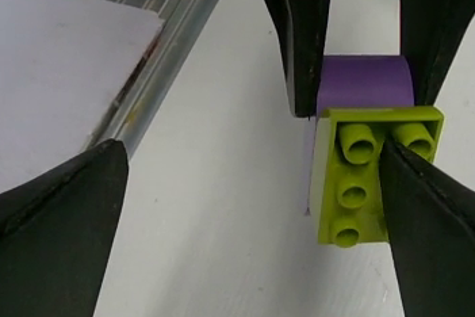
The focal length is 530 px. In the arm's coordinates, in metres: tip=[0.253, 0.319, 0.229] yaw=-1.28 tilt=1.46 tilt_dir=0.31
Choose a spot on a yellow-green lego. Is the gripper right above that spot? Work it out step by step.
Yellow-green lego: pixel (351, 134)
Where the gripper would land: (318, 309)
Error right in the picture ≈ 0.028 m
Error up in the picture ≈ 0.002 m
Picture right, in the arm's axes = (cos(yaw), sin(yaw)) = (cos(-1.28), sin(-1.28)) = (0.287, -0.958)
Picture up, in the arm's axes = (-sin(yaw), cos(yaw)) = (0.958, 0.287)
Move = error right * picture right + error up * picture up = 0.028 * (0.287, -0.958) + 0.002 * (0.958, 0.287) = (0.010, -0.026) m
Target = tip + move = (0.253, 0.319) + (0.010, -0.026) = (0.263, 0.293) m
Distance to move = sqrt(0.010^2 + (-0.026)^2) = 0.028 m
Lined up (within 0.02 m)? 0.028 >= 0.02, so no
